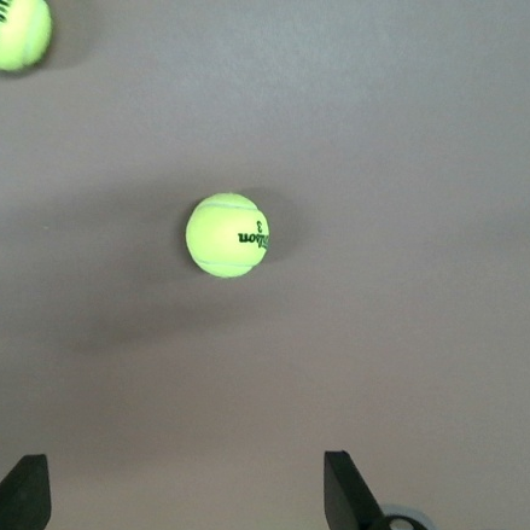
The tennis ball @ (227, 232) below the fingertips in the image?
No.

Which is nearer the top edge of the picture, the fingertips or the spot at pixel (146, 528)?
The fingertips.

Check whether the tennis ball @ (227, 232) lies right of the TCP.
Yes.

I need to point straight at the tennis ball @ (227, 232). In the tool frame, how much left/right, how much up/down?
2.0 centimetres right, then 8.2 centimetres up.

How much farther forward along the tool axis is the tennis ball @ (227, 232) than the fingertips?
20.8 centimetres.

